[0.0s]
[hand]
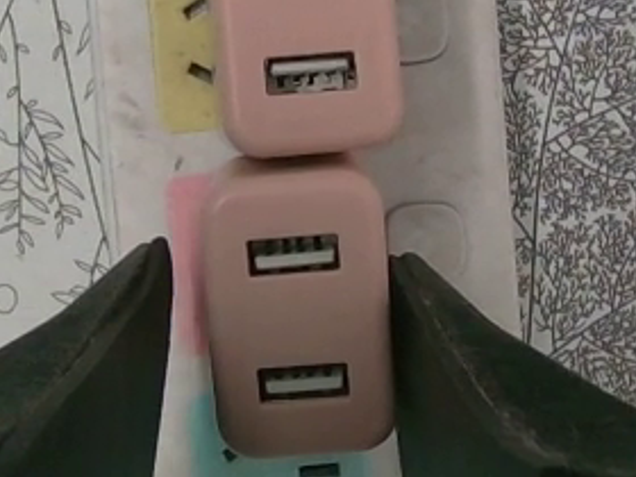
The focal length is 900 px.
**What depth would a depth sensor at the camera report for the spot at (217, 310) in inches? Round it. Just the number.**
5

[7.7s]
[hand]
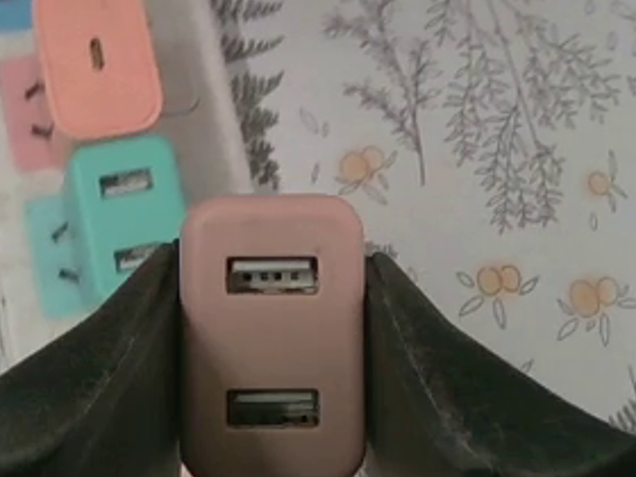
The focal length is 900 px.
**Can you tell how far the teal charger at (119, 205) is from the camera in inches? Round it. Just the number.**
8

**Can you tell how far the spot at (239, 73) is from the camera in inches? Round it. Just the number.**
12

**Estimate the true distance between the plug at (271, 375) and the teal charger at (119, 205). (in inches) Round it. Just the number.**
4

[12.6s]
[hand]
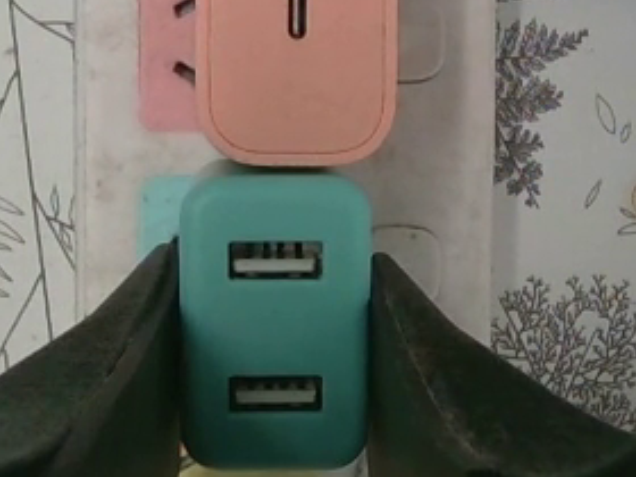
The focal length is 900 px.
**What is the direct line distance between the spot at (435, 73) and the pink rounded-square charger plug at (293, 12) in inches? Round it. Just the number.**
2

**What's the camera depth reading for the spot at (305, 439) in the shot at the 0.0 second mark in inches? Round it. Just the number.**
5

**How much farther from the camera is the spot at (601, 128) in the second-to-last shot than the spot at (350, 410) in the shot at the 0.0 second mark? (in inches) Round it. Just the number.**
8

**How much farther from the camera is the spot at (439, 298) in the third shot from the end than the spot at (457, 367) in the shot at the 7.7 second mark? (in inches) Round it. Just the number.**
1

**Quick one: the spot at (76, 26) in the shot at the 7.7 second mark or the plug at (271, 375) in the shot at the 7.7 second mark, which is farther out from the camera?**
spot at (76, 26) in the shot at the 7.7 second mark

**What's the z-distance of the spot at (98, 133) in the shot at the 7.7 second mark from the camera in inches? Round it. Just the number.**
8

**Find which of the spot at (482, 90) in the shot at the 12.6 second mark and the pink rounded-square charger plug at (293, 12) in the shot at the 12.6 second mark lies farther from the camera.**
spot at (482, 90) in the shot at the 12.6 second mark

